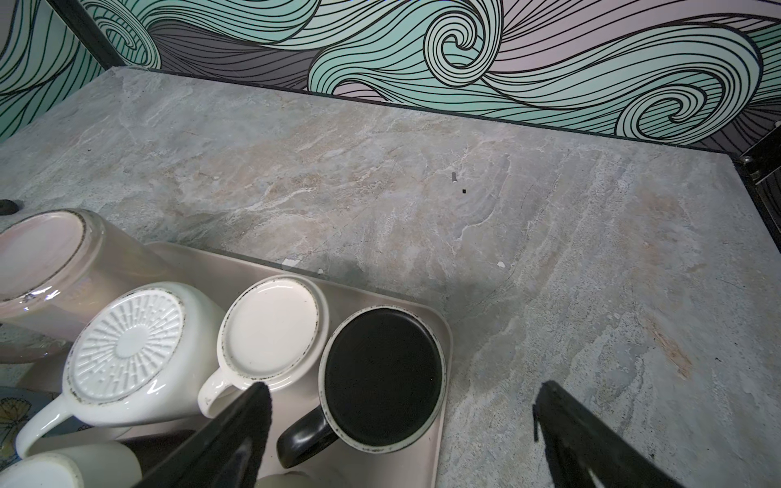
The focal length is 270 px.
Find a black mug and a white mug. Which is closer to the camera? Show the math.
Black mug: pixel (383, 370), depth ≈ 16.9 cm
White mug: pixel (272, 338), depth ≈ 19.7 cm
Depths: 16.9 < 19.7
Closer: black mug
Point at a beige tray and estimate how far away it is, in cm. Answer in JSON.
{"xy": [221, 275], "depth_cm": 31.2}
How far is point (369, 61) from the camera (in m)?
0.475
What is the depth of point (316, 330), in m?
0.197
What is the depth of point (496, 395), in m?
0.249
